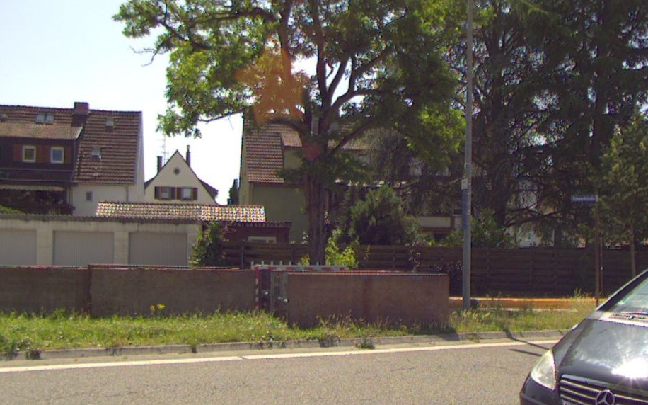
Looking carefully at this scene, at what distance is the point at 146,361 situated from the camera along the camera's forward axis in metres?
8.11

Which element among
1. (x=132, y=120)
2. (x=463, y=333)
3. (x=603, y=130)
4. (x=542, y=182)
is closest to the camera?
(x=463, y=333)

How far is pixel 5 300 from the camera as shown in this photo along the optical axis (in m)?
11.5

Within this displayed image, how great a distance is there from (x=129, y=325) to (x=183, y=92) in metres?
10.2

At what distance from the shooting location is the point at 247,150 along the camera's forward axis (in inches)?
1967

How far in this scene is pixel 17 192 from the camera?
44.0m

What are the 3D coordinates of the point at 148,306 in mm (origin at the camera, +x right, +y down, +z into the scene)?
(-3101, 1760, 12132)

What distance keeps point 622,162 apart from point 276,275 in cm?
1621

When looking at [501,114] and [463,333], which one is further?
[501,114]

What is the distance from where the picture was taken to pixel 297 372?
7.77 metres

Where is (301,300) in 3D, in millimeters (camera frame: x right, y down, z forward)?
(-389, 1576, 11575)

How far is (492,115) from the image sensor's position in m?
33.1

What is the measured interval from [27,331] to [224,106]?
11.8 metres

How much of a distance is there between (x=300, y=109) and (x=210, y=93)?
4.72m

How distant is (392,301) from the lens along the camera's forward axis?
12.0 meters

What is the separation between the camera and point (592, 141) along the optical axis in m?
31.5

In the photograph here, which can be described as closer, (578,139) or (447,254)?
(447,254)

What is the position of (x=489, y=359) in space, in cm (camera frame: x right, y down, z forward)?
(215, 196, 897)

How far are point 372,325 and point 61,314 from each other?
4773 mm

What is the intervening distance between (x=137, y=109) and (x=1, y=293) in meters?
42.1

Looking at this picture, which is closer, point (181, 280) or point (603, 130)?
point (181, 280)

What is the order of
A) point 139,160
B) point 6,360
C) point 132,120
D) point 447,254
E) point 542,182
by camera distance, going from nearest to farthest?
point 6,360 < point 447,254 < point 542,182 < point 132,120 < point 139,160

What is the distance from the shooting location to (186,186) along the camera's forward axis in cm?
7555
